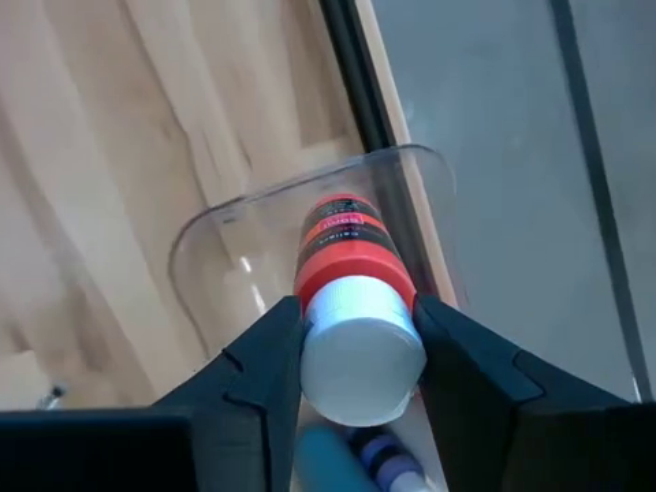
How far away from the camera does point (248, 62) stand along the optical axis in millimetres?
323

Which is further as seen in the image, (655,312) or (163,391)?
(655,312)

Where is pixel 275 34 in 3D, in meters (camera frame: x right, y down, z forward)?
(-0.039, -0.157, 0.327)

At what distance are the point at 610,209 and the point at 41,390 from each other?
1.71m

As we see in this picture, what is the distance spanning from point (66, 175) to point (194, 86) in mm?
106

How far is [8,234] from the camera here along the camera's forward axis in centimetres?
28.8

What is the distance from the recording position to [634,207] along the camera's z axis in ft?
5.12

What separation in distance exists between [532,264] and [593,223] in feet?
0.94

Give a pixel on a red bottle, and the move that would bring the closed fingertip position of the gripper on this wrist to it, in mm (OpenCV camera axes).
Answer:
(347, 246), offset (-5, -17, 5)

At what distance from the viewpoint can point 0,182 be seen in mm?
284

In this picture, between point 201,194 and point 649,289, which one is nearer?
point 201,194

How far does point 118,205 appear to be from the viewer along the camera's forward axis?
12.04 inches

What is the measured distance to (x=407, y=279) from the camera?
0.360 feet

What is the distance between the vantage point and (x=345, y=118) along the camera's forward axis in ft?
1.14

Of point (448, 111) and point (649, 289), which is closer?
point (448, 111)

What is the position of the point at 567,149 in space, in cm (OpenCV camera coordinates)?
(78.6, -31.6, 145.2)

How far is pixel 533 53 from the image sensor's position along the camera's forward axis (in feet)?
4.55

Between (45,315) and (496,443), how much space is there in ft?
1.04
